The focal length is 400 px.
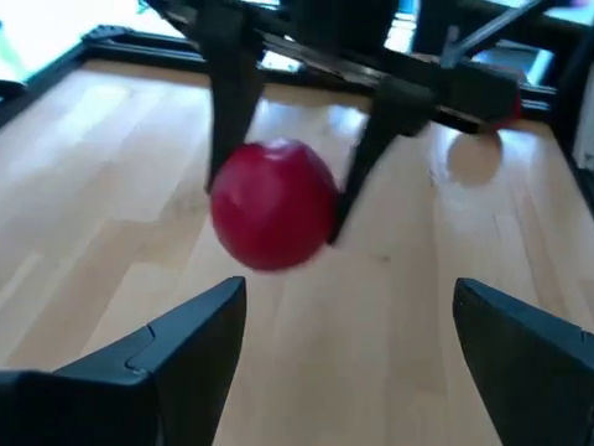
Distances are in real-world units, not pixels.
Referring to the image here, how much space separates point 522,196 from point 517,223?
0.168 ft

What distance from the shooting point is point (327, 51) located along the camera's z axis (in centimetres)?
18.6

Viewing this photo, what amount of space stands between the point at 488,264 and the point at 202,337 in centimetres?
37.4

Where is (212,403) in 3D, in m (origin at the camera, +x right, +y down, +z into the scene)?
(-0.017, 0.037, 0.082)

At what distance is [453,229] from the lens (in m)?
0.418

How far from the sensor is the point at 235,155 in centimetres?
20.0

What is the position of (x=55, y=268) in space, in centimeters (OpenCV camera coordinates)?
(-21.7, 4.1, 36.7)

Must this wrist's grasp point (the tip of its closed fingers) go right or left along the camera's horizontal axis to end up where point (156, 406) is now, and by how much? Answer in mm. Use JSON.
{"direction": "left", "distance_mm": 36}

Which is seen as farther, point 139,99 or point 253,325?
point 139,99

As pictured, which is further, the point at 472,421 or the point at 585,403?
the point at 472,421

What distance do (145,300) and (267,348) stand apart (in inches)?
4.51

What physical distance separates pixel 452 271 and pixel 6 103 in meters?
0.568

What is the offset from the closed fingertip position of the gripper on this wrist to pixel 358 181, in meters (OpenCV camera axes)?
(0.014, -0.040, 0.080)

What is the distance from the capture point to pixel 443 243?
0.403 meters

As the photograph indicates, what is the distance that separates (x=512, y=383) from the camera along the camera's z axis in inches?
3.01

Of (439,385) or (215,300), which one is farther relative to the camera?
(439,385)

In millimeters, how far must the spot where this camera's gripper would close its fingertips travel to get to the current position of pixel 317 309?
244

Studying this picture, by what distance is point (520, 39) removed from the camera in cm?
72.3

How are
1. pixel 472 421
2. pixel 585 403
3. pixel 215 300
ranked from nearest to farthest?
pixel 585 403, pixel 215 300, pixel 472 421

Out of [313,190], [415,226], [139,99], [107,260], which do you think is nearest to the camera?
[313,190]

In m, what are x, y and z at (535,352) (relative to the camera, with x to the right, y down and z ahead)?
(0.043, 0.023, 0.069)

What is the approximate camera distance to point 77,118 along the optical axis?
0.530 m

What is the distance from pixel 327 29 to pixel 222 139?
0.072m

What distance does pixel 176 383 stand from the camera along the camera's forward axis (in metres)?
0.066

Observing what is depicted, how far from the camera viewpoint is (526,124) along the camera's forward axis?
0.570m

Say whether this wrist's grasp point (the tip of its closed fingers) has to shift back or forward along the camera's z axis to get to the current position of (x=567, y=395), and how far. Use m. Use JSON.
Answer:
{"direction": "back", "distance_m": 0.047}

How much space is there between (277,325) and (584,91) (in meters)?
0.519
